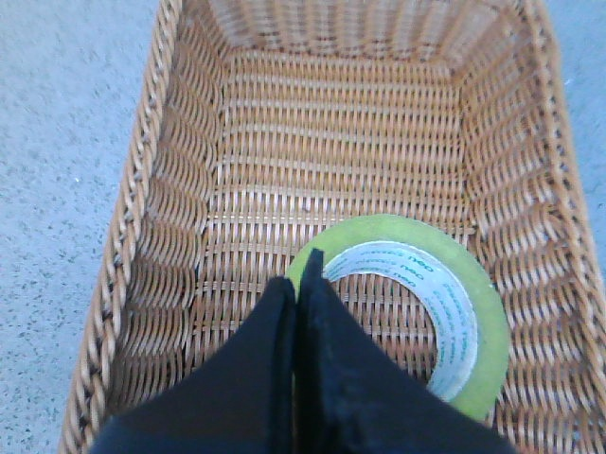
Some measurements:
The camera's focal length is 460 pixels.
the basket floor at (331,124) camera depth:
32.7 cm.
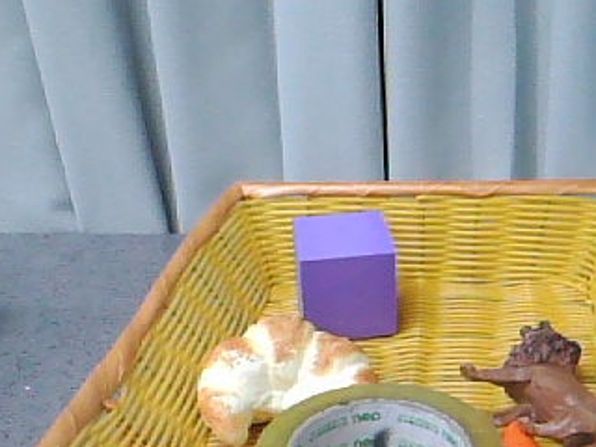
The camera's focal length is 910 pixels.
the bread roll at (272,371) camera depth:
49.3 cm.
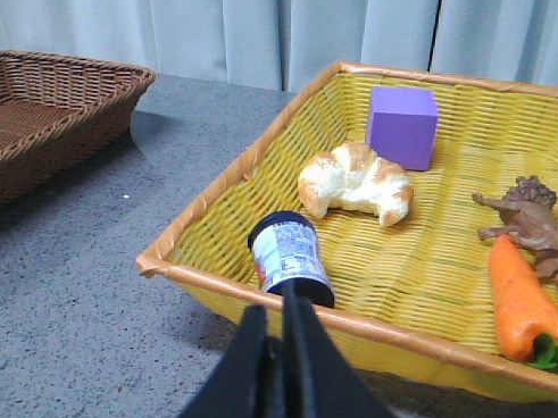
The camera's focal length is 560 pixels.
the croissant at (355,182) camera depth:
47.2 cm.
